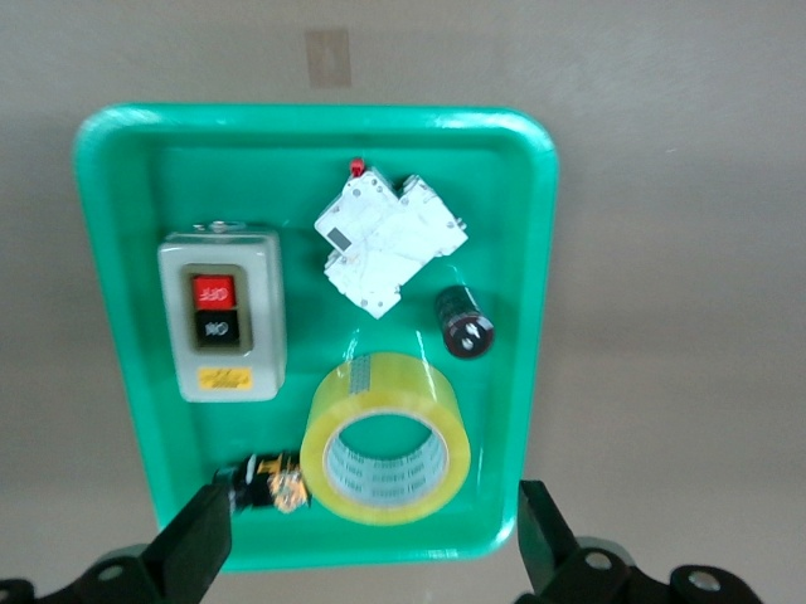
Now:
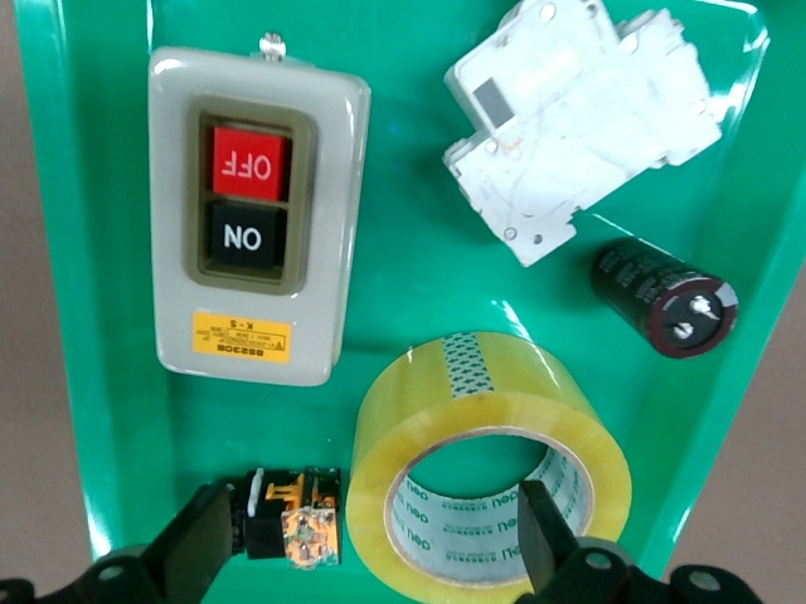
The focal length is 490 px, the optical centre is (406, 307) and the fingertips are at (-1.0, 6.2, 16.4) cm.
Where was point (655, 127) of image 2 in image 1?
[429, 237]
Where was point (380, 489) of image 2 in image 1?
[317, 457]
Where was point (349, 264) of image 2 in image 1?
[280, 330]
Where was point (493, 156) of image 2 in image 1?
[345, 265]
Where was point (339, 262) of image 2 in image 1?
[270, 332]
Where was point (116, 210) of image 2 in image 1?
[148, 317]
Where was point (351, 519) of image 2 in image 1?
[306, 476]
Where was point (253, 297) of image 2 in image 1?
[227, 357]
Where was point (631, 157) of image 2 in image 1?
[421, 255]
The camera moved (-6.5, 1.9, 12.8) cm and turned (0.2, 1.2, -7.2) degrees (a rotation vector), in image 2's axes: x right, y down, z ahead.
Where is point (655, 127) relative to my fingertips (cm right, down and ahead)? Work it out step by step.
Same point in image 1: (429, 237)
Lens distortion: small
Without the rotation = (429, 237) rotated by (-0.2, -1.2, 7.2) degrees = (427, 242)
Disparity in x = 427 - 655 = -228 px
Pixels from centre = 427 - 406 = 21 px
Depth = (focal length × move right - pixels from centre × move ahead) / disparity = (490 × (-6.5) - 21 × 12.8) / (-228) = (-3185 - 268.8) / (-228) = -3453.8 / (-228) = 15.1 cm
Right of the camera = (x - centre x) × depth / focal length = (655 - 406) × 15.1 / 490 = 7.7 cm
Down from the camera = (y - centre y) × depth / focal length = (127 - 307) × 15.1 / 490 = -5.5 cm
Offset = (right, down, depth) - fingertips = (7.7, -5.5, 15.1) - (-1.0, 6.2, 16.4) = (8.7, -11.7, -1.3) cm
Between the fingers? no
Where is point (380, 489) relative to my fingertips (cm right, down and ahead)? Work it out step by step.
Same point in image 1: (317, 457)
Lens distortion: small
Without the rotation = (317, 457) rotated by (-0.2, -1.2, 7.2) degrees = (288, 446)
Disparity in x = 288 - 380 = -92 px
Pixels from centre = 288 - 406 = -118 px
Depth = (focal length × move right - pixels from centre × move ahead) / disparity = (490 × (-6.5) - (-118) × 12.8) / (-92) = (-3185 - (-1510.4)) / (-92) = -1674.6 / (-92) = 18.2 cm
Right of the camera = (x - centre x) × depth / focal length = (380 - 406) × 18.2 / 490 = -1.0 cm
Down from the camera = (y - centre y) × depth / focal length = (489 - 307) × 18.2 / 490 = 6.8 cm
Offset = (right, down, depth) - fingertips = (-1.0, 6.8, 18.2) - (-1.0, 6.2, 16.4) = (0.0, 0.6, 1.8) cm
Between the fingers? no
